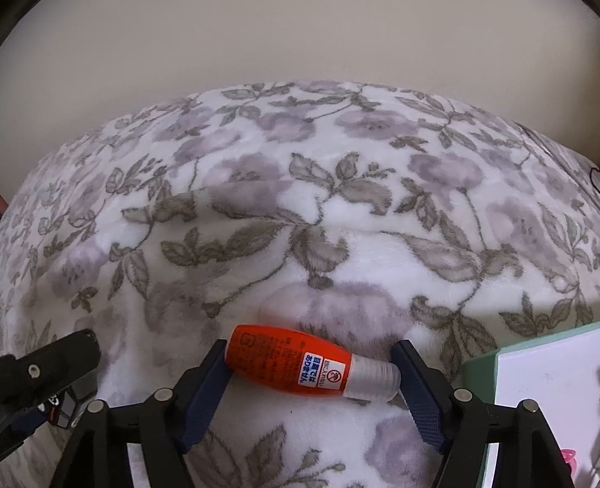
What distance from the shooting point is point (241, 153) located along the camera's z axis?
20.0cm

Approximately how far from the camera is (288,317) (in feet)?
0.407

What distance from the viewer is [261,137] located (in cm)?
21.0

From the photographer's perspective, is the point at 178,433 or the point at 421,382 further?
the point at 421,382

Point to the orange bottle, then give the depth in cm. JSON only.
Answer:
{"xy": [306, 367], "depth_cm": 9.3}

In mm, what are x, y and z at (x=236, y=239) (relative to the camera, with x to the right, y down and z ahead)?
(-38, -3, 149)

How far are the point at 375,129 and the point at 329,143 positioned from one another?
4.7cm

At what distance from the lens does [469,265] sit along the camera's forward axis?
0.126 meters

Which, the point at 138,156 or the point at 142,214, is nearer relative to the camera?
the point at 142,214

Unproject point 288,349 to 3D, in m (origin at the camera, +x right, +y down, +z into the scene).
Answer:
(-0.005, 0.042, 0.097)

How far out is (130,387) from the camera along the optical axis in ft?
0.352

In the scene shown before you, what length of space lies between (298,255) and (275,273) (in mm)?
16

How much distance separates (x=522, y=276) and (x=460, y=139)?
0.147 metres

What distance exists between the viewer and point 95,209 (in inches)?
7.70

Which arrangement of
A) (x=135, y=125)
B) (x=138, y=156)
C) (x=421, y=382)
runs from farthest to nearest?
(x=135, y=125)
(x=138, y=156)
(x=421, y=382)

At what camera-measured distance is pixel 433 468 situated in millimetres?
74

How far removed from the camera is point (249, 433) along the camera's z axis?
9.5cm

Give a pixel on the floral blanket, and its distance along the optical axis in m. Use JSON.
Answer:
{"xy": [306, 209], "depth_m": 0.158}

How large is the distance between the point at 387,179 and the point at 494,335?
0.124m
